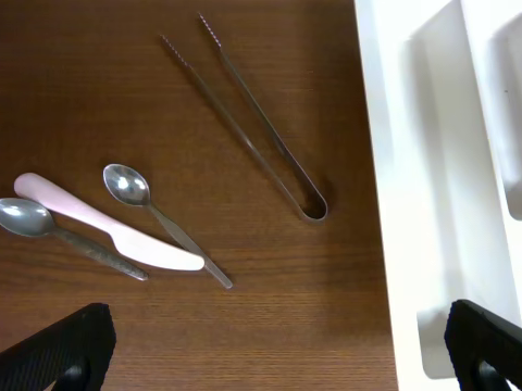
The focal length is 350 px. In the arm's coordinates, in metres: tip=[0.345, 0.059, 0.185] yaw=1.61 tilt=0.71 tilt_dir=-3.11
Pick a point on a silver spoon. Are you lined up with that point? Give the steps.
Silver spoon: at (125, 183)
Where the gripper would land if lowered straight down: (278, 298)
Gap right in the image ~ -0.124 m
Gap up in the image ~ 0.089 m
Image right, in the arm's axes = (cos(yaw), sin(yaw)) = (cos(1.61), sin(1.61)) = (-0.039, 0.999)
Image up, in the arm's axes = (-sin(yaw), cos(yaw)) = (-0.999, -0.039)
Move = gap right * image right + gap up * image up = -0.124 * (-0.039, 0.999) + 0.089 * (-0.999, -0.039) = (-0.084, -0.127) m
Goal = tip + move = (0.345, 0.059) + (-0.084, -0.127) = (0.261, -0.068) m
Distance to move = sqrt((-0.084)**2 + (-0.127)**2) = 0.152 m
Lined up (within 0.02 m)? 0.152 >= 0.02, so no
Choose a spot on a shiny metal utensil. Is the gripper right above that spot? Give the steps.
Shiny metal utensil: at (314, 213)
Where the gripper would land if lowered straight down: (278, 298)
Gap right in the image ~ 0.030 m
Gap up in the image ~ 0.070 m
Image right, in the arm's axes = (cos(yaw), sin(yaw)) = (cos(1.61), sin(1.61)) = (-0.039, 0.999)
Image up, in the arm's axes = (-sin(yaw), cos(yaw)) = (-0.999, -0.039)
Move = gap right * image right + gap up * image up = 0.030 * (-0.039, 0.999) + 0.070 * (-0.999, -0.039) = (-0.071, 0.027) m
Goal = tip + move = (0.345, 0.059) + (-0.071, 0.027) = (0.274, 0.086) m
Distance to move = sqrt((-0.071)**2 + 0.027**2) = 0.076 m
Lined up (within 0.02 m)? 0.076 >= 0.02, so no
